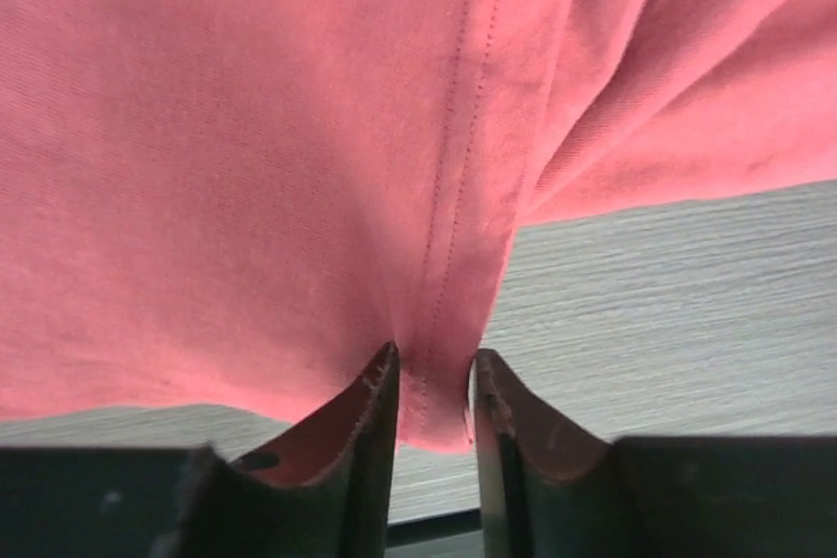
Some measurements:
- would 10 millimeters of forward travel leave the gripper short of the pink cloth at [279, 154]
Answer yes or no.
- yes
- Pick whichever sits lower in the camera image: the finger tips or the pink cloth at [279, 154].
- the finger tips
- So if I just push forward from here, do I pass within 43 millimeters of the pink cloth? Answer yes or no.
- no
